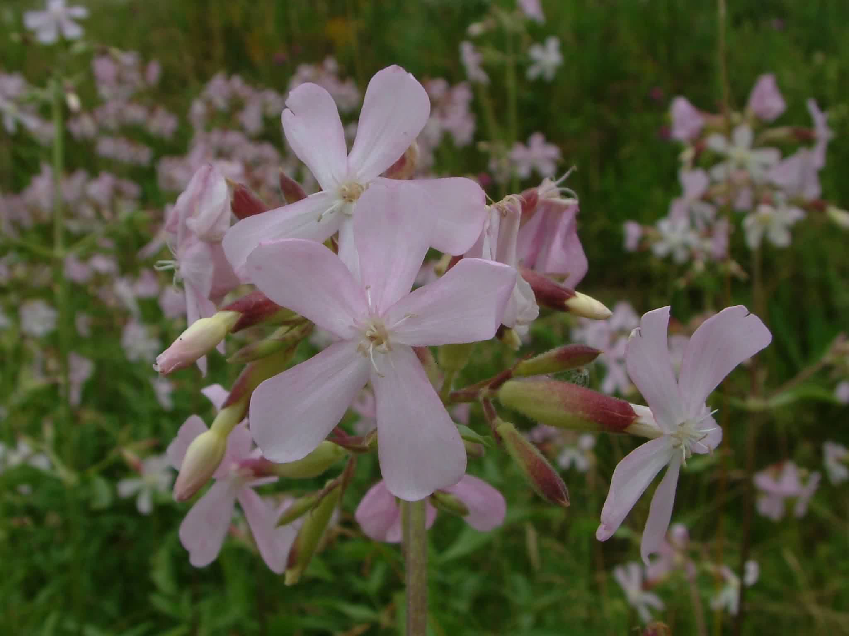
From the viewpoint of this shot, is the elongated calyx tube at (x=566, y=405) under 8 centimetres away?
no

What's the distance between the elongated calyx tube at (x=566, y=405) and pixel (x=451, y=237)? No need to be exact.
The distance is about 3 centimetres.

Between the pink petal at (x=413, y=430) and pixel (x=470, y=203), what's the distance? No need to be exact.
I'd say 3 centimetres.

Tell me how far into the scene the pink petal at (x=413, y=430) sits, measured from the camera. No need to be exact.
I'd estimate 15 centimetres.

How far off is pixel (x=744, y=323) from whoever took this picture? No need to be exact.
Roughly 15 centimetres from the viewpoint.

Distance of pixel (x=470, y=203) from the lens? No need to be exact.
15 centimetres from the camera.

